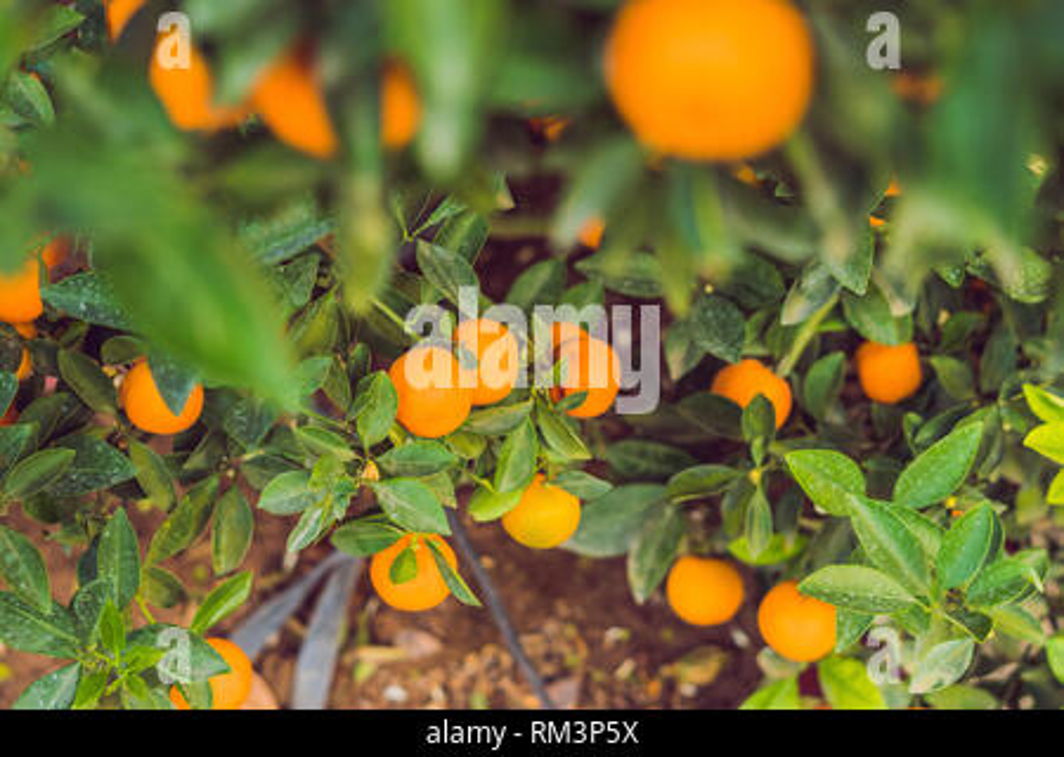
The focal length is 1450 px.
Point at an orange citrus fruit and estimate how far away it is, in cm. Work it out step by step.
Position in the image: (296, 105)
Edge pixels: (277, 62), (320, 157)
Apparent size = √((320 − 277)² + (157 − 62)²) = 104 px
True size ≈ 3.5 cm
Depth = focal length × true size / apparent size = 1450 × 3.5 / 104 = 48.8 cm
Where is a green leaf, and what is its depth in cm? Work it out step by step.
Position in the image: (857, 590)
Edge pixels: (802, 580), (913, 599)
Apparent size = √((913 − 802)² + (599 − 580)²) = 113 px
True size ≈ 5.9 cm
Depth = focal length × true size / apparent size = 1450 × 5.9 / 113 = 75.7 cm
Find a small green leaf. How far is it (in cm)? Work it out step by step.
Position in the image: (939, 469)
Edge pixels: (902, 505), (982, 426)
Apparent size = √((982 − 902)² + (505 − 426)²) = 112 px
True size ≈ 6.1 cm
Depth = focal length × true size / apparent size = 1450 × 6.1 / 112 = 79.0 cm
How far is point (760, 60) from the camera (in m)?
0.469
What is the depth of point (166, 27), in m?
0.531
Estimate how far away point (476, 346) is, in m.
0.738
